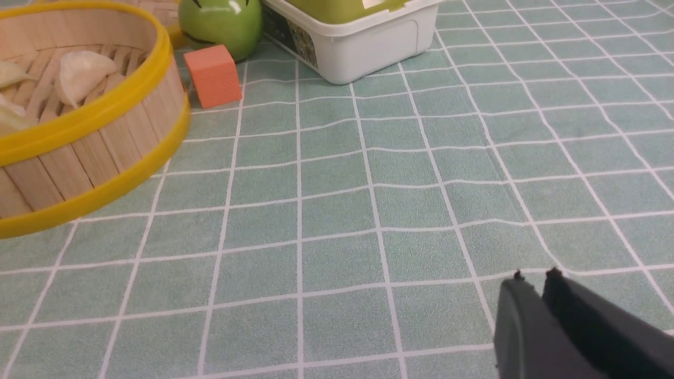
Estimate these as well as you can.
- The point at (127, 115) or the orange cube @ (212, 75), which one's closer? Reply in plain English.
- Looks like the point at (127, 115).
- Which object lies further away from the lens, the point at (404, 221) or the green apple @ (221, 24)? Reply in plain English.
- It would be the green apple @ (221, 24).
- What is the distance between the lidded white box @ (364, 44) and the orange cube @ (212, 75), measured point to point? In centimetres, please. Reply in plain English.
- ~12.4 centimetres
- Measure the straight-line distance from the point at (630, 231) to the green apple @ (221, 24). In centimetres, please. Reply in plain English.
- Looks like 34.0 centimetres.
